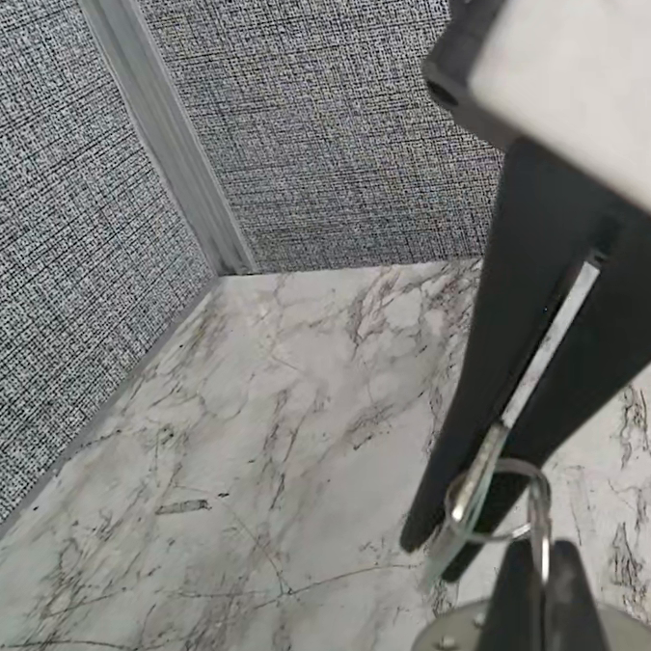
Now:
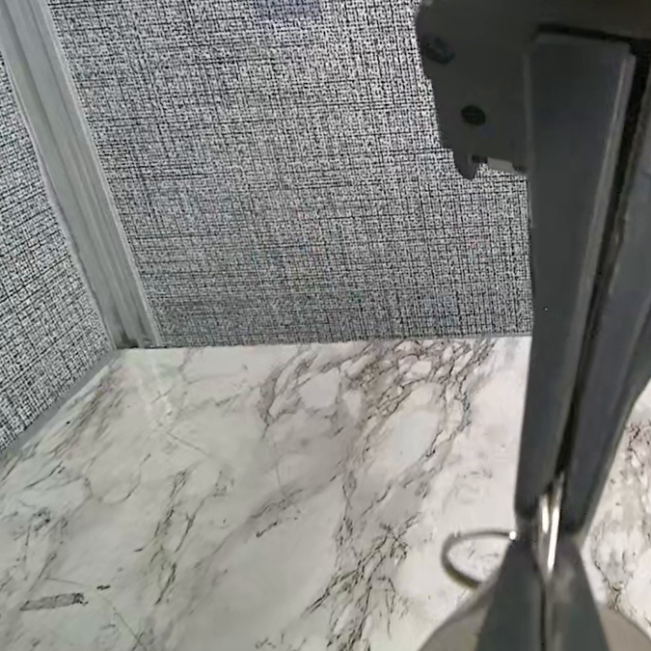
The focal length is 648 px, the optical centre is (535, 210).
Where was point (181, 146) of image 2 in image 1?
[253, 79]
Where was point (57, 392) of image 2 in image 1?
[170, 318]
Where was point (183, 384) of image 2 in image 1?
[278, 308]
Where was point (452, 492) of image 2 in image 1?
hidden
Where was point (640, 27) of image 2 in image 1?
moved
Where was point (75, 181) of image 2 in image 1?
[161, 121]
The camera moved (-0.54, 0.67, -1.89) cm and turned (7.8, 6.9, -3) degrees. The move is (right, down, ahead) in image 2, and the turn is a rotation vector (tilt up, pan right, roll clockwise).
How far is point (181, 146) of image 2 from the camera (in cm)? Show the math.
In image 1: (253, 79)
Lens distortion: small, but non-square pixels can throw off triangulation
Depth ~ 70.7 cm
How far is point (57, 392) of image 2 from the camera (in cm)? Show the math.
In image 1: (170, 318)
Lens distortion: small, but non-square pixels can throw off triangulation
Depth ~ 68.6 cm
